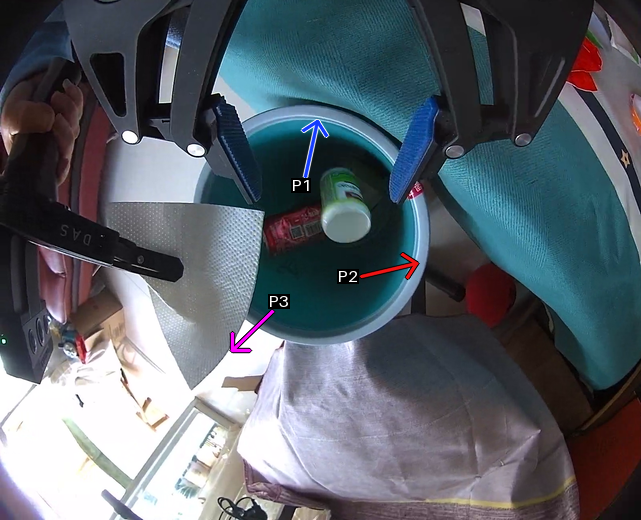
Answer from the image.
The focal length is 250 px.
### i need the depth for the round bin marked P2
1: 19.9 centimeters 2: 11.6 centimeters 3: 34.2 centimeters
1: 19.9 centimeters

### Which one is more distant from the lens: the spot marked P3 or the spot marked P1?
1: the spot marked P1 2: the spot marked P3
2: the spot marked P3

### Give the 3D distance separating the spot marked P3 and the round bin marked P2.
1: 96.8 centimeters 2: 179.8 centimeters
1: 96.8 centimeters

